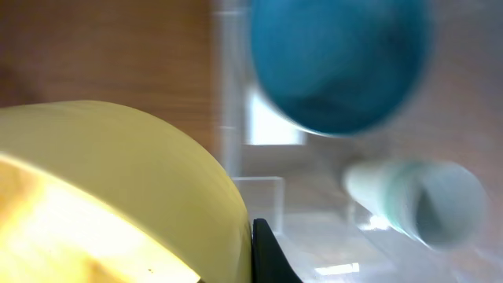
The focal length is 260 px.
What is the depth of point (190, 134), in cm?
30.8
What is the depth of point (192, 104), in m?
0.307
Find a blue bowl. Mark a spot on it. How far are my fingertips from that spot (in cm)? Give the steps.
Where the fingertips would meet: at (249, 232), depth ≈ 9.5 cm
Blue bowl: at (339, 49), depth ≈ 31.5 cm
Ahead = object depth - fingertip depth = 31.5 - 9.5 = 22.0 cm
Right of the fingertips ≈ 10.9 cm
Down from the fingertips ≈ -14.8 cm
Total distance = √(ahead² + right² + down²) = √(22.0² + 10.9² + (-14.8)²) = 28.7 cm
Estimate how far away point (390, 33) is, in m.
0.304
